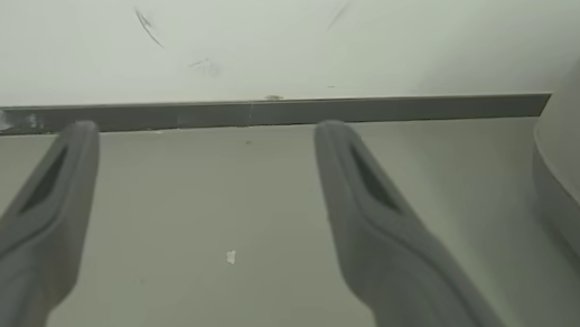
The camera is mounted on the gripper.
What's the distance to the point at (12, 110) from the camera position? 71.6 cm
What is the distance between the camera and the point at (335, 84)? 83.2 cm
Can you tell how far the point at (327, 5) is from the camera? 72.2 cm
Depth to the point at (260, 133), please. 83.0 cm
